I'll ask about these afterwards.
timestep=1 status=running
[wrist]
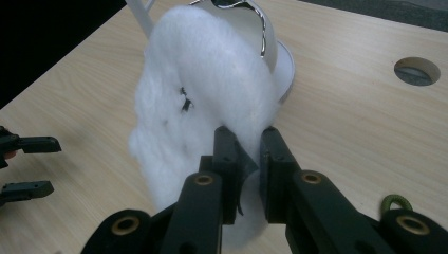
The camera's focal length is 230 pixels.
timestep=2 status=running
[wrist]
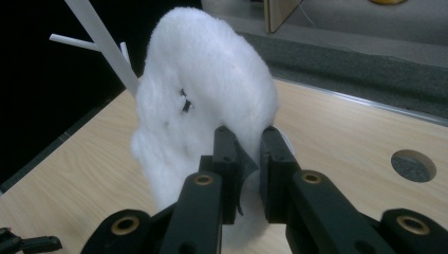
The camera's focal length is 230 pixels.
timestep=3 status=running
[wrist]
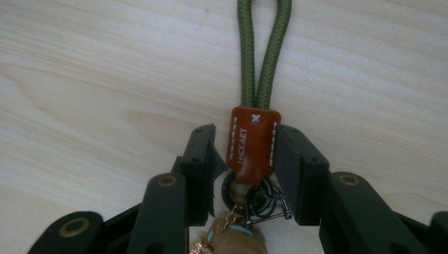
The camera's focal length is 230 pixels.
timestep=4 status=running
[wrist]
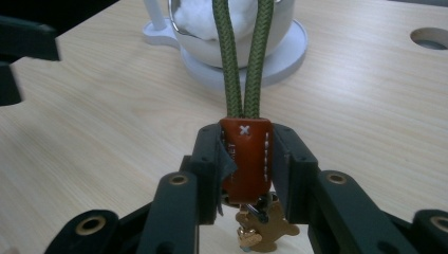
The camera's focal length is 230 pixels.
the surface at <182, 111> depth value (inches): 10.3
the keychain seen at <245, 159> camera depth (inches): 3.3
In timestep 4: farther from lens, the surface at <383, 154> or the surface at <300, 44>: surface at <300, 44>
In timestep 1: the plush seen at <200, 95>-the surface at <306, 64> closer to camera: plush seen at <200, 95>
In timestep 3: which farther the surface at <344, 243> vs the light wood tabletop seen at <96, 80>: light wood tabletop seen at <96, 80>
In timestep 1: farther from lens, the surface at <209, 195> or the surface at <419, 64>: surface at <419, 64>
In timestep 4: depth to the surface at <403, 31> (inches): 11.7
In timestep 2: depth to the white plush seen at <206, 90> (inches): 4.0
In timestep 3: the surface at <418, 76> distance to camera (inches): 4.6
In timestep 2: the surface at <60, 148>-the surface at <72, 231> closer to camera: surface at <72, 231>
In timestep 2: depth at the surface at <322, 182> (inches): 2.7
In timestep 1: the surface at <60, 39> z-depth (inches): 21.0
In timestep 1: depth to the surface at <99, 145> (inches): 12.9
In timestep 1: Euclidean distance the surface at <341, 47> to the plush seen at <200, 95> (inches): 12.3
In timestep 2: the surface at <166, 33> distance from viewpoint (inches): 4.7
